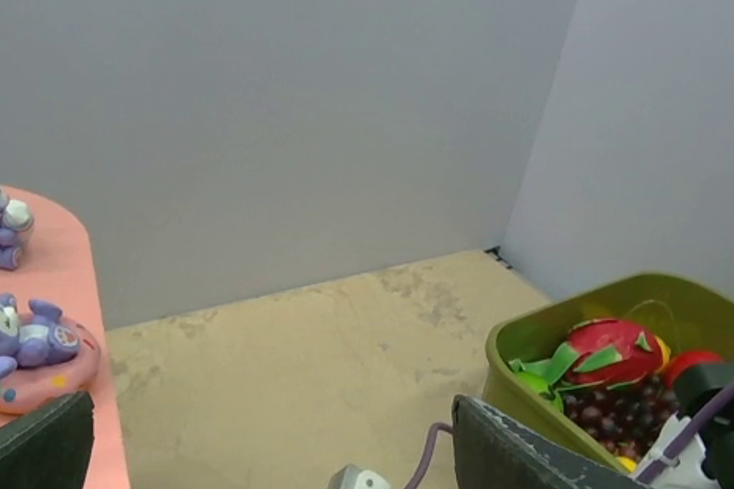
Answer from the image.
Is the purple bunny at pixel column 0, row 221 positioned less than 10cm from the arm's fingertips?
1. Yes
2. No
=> 2
